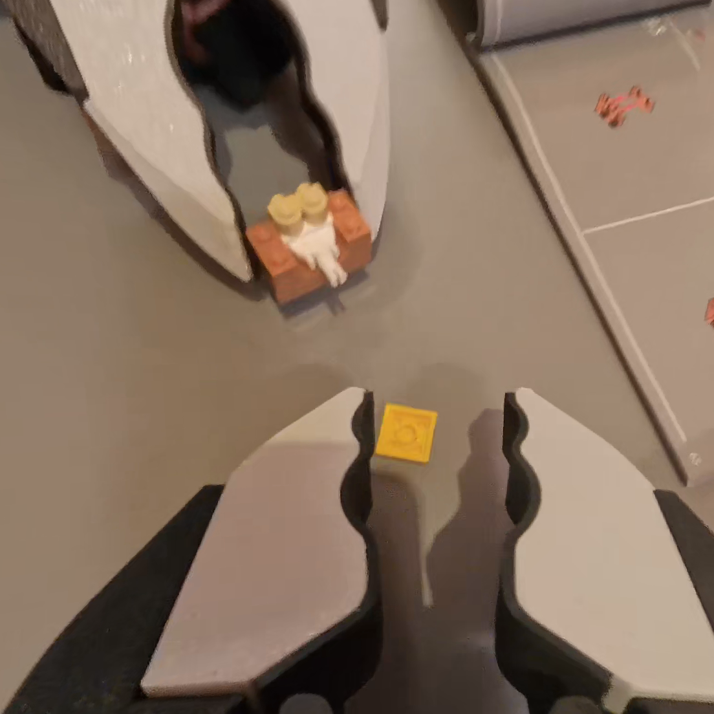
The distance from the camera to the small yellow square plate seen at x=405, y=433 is 15.7 cm.
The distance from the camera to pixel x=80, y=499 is 16.2 cm.
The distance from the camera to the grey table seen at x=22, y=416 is 17.7 cm.
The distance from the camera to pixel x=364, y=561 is 7.6 cm.
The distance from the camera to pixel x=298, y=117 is 22.3 cm.
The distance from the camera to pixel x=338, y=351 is 17.6 cm.
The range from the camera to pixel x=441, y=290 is 18.2 cm.
